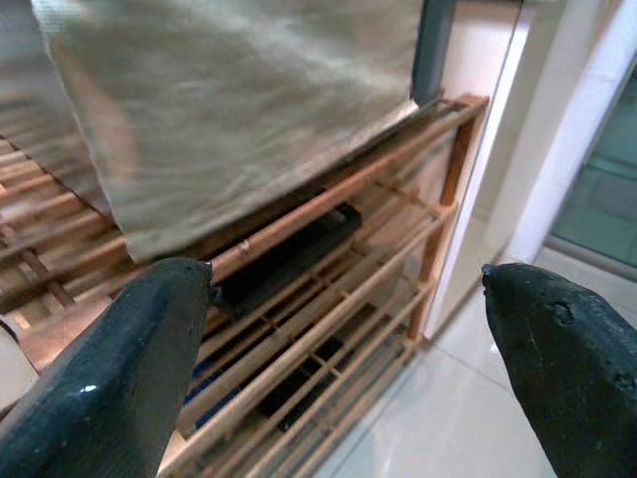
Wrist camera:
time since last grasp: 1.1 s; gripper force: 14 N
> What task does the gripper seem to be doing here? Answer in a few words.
Reaching toward a slatted rack
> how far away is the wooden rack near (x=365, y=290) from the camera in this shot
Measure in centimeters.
Around 59.9 centimetres.
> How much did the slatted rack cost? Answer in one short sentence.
I can't tell its price from the photo.
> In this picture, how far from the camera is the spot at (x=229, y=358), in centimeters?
About 42.8 centimetres.
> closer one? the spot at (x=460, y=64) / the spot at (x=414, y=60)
The spot at (x=414, y=60) is nearer the lens.
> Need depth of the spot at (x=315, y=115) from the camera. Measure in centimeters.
35.2 centimetres, roughly.
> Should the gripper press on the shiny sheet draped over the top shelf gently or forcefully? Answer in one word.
Gently
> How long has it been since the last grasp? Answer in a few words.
1.1 s
